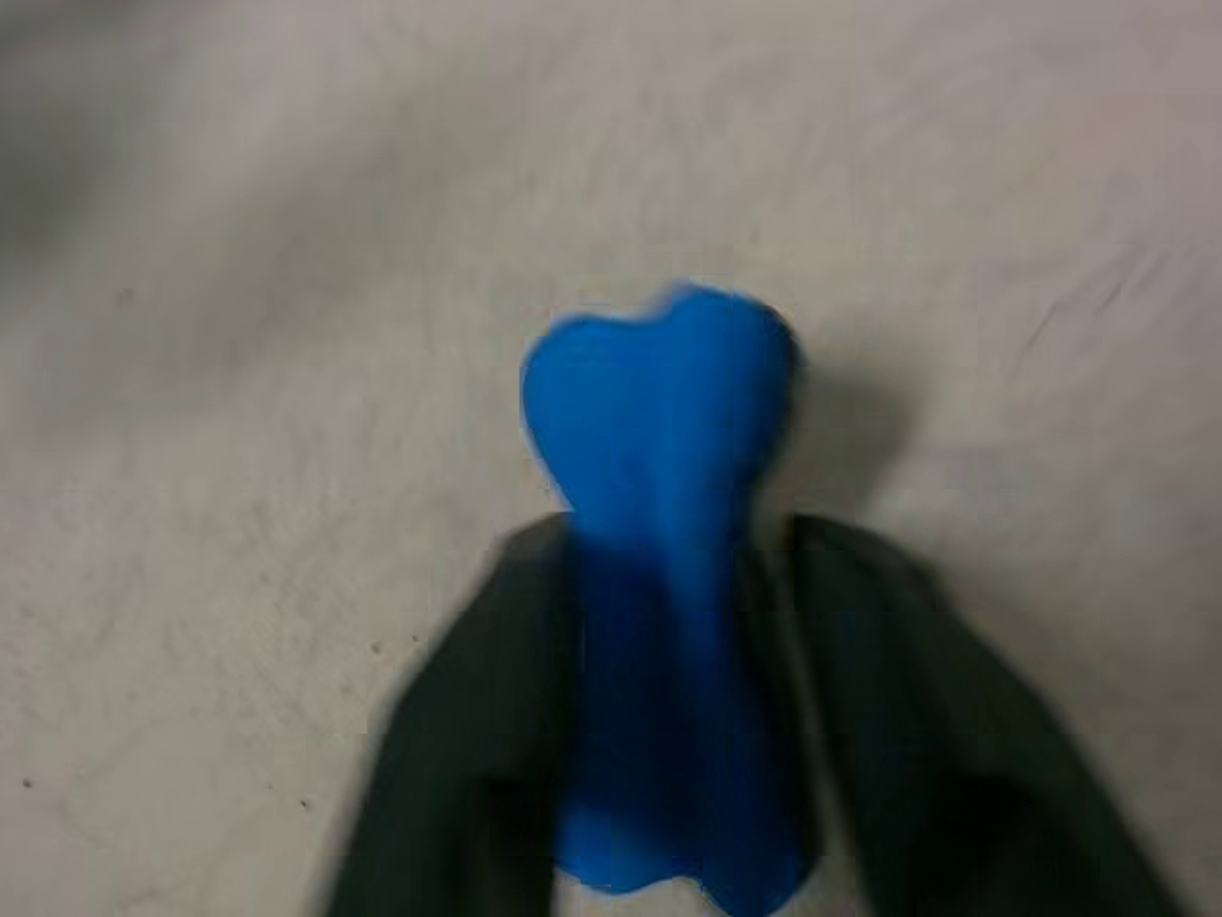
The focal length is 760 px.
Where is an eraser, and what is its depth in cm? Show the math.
Location: (669, 575)
Edge pixels: (658, 307), (671, 876)
Size in pixels = sqrt((671 - 658)**2 + (876 - 307)**2) = 569 px
Real size ~ 6.7 cm
Depth = focal length * real size / size in pixels = 760 * 6.7 / 569 = 8.9 cm
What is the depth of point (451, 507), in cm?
13.4
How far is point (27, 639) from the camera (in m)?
0.145
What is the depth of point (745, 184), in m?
0.141
